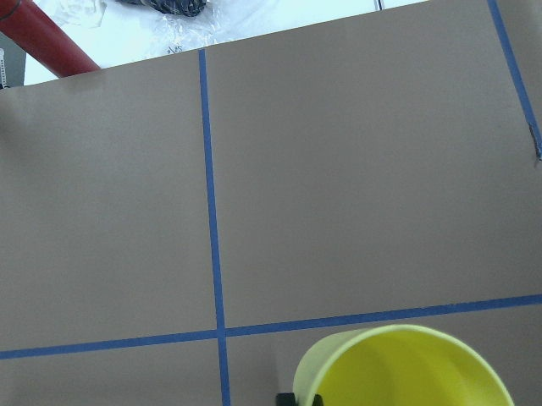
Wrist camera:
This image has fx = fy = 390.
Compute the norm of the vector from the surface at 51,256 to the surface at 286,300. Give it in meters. About 0.328 metres
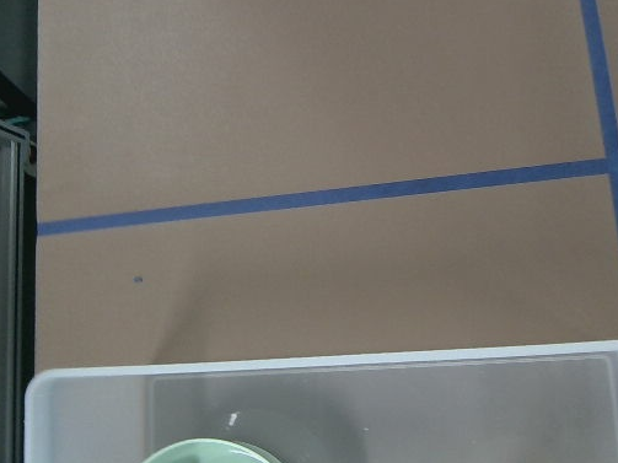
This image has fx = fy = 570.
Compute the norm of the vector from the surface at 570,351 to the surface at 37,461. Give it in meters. About 0.263 metres
